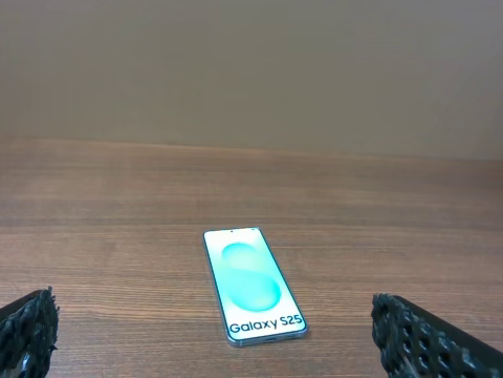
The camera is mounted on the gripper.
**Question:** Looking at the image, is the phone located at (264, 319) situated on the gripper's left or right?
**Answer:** To grasp the phone located at (264, 319), the jaws have to slide right.

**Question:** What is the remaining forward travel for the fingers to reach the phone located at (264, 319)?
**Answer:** For the fingertips to be even with the phone located at (264, 319), the arm must advance 140 millimeters.

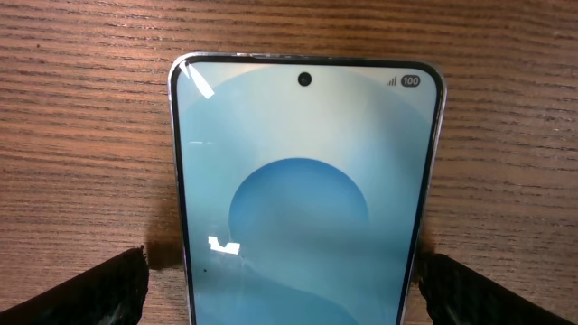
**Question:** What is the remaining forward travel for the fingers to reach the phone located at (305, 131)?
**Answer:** For the fingertips to be even with the phone located at (305, 131), the arm must advance 5 millimeters.

